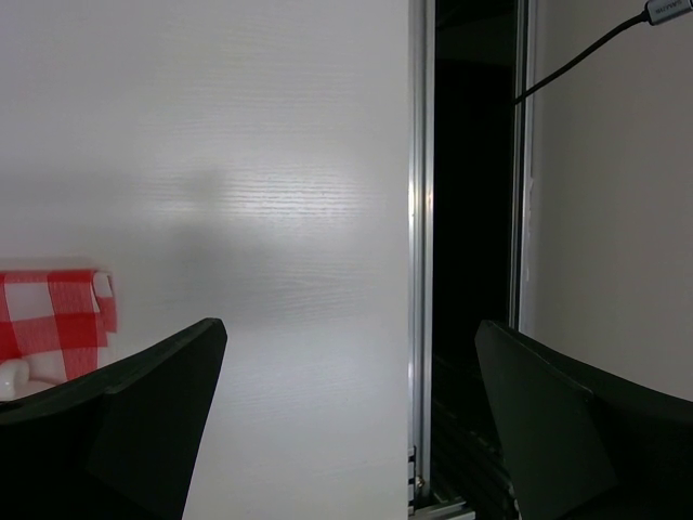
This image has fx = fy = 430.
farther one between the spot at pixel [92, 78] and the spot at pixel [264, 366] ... The spot at pixel [264, 366].
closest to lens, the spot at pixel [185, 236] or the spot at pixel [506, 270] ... The spot at pixel [185, 236].
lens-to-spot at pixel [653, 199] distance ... 39.0cm.
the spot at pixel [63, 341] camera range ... 34.2cm.
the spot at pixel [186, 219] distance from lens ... 36.5cm.
